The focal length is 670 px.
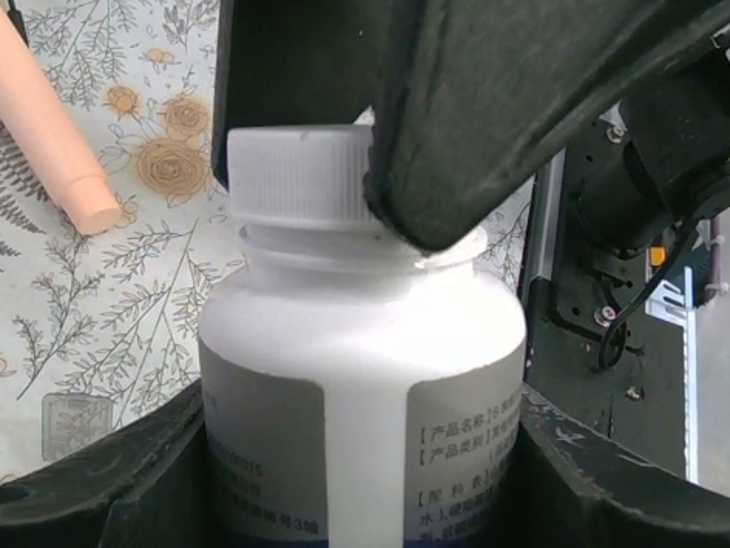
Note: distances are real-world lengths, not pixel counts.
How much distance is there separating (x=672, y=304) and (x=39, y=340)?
1.364 feet

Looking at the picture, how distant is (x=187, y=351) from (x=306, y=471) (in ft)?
0.93

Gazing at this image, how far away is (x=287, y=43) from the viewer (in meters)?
0.12

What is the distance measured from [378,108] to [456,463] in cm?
4.8

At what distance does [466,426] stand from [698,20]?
0.191 ft

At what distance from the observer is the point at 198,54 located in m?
0.45

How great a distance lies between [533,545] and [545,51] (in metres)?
0.07

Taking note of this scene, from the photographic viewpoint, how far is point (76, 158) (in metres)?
0.35

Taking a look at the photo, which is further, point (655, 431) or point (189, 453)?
point (655, 431)

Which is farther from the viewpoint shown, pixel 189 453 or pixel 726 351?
pixel 726 351

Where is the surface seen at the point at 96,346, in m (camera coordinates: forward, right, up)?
(0.339, -0.138, -0.037)

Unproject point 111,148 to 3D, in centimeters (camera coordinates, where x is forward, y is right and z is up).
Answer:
(39.5, -15.0, 7.4)

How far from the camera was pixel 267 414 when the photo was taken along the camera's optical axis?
0.280 feet

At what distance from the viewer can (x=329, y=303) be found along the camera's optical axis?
0.276ft

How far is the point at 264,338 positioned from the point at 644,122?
373 millimetres

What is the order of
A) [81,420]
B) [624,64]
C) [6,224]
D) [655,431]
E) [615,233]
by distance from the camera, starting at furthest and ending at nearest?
[615,233] → [655,431] → [6,224] → [81,420] → [624,64]

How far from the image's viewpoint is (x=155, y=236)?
37.8 cm

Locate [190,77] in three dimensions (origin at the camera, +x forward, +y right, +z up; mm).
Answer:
(438, -114, 128)

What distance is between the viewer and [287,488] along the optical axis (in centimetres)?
8.7

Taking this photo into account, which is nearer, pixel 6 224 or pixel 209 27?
pixel 6 224

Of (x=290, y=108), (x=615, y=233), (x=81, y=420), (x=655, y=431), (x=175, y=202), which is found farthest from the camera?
(x=615, y=233)

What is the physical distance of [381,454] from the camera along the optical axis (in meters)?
0.08

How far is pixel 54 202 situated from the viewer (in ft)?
1.16
